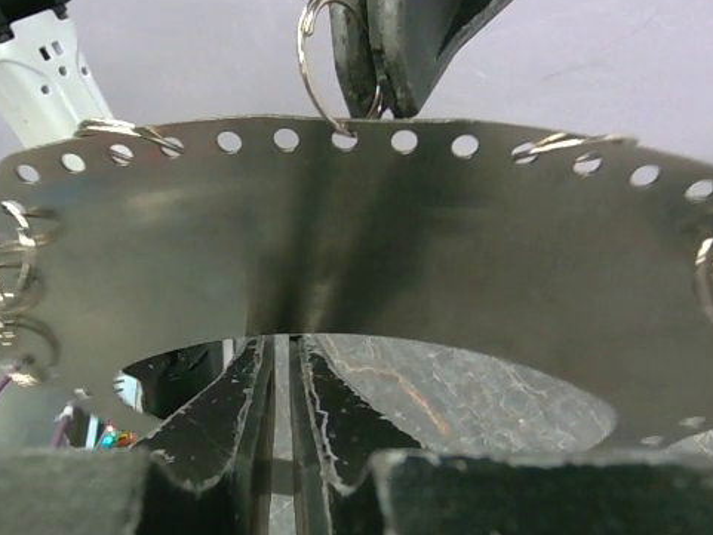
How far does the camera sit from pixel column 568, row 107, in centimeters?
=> 80.9 centimeters
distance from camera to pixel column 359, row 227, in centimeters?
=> 11.7 centimeters
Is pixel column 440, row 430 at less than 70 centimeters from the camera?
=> Yes
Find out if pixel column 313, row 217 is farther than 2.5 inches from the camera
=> Yes
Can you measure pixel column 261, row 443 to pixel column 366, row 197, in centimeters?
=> 5.0 centimeters
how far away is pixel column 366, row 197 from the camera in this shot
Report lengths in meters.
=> 0.113 meters
